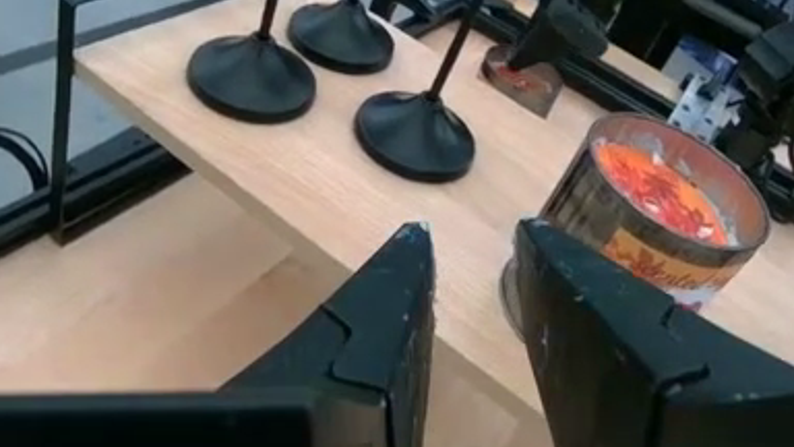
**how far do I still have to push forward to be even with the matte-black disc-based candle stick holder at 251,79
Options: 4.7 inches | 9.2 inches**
9.2 inches

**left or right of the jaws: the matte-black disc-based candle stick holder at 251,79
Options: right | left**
left

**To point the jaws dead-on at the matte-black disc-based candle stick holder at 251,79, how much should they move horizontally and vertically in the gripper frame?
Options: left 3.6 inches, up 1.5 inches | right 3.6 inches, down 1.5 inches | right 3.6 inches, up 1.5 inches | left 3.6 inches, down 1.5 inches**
left 3.6 inches, down 1.5 inches

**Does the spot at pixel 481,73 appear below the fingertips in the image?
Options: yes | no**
no

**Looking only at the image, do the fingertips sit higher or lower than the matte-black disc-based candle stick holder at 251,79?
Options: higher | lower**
lower

